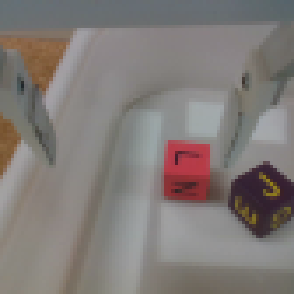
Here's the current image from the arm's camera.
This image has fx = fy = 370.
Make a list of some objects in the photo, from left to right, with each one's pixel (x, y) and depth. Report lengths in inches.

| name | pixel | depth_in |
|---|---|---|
| white plastic tray | [96, 222] | 11.5 |
| red letter cube | [187, 169] | 11.1 |
| dark purple letter cube | [264, 197] | 10.3 |

